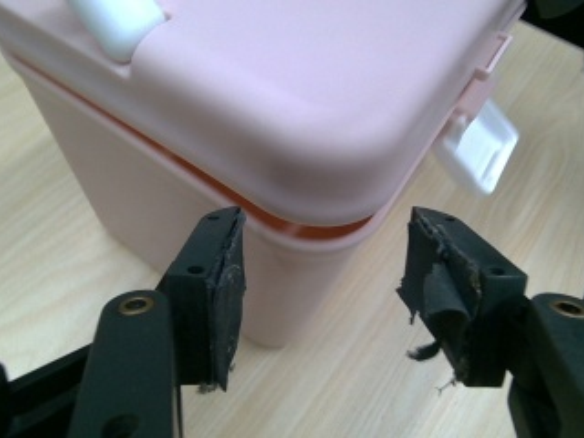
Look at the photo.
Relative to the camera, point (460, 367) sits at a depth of 0.079 metres.
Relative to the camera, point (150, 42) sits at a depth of 0.119 metres.
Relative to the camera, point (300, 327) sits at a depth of 0.205 metres.
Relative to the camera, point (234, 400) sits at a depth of 0.204 metres.
